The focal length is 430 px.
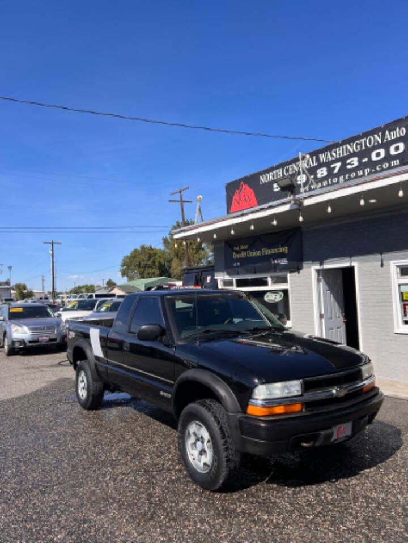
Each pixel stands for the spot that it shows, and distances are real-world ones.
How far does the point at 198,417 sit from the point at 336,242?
5.78 metres

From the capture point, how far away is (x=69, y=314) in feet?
57.6

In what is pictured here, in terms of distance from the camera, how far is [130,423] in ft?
18.9

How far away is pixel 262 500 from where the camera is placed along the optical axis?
3541mm

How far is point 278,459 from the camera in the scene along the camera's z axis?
4480mm

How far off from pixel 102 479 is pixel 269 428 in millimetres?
1802

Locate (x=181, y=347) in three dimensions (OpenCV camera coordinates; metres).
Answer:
(-0.22, 0.76, 4.26)

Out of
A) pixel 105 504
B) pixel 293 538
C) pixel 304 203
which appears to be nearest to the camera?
pixel 293 538

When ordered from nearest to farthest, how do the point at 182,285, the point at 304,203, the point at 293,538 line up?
the point at 293,538 < the point at 304,203 < the point at 182,285

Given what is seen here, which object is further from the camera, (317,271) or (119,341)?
(317,271)

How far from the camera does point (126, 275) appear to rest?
192 feet

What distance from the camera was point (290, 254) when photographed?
9500 mm

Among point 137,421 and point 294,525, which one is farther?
point 137,421

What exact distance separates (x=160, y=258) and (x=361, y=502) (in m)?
54.8

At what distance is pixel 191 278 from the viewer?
1439 centimetres

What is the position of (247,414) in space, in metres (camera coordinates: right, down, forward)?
(0.34, 1.14, 3.41)

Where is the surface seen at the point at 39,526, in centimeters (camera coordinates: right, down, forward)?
(-126, 195, 327)

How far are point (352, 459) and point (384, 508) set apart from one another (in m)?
0.96

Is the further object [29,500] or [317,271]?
[317,271]

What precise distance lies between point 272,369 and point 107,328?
3.12 meters

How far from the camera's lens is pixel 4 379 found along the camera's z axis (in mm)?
9250

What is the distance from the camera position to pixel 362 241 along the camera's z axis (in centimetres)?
805

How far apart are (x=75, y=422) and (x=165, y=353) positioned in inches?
92.5
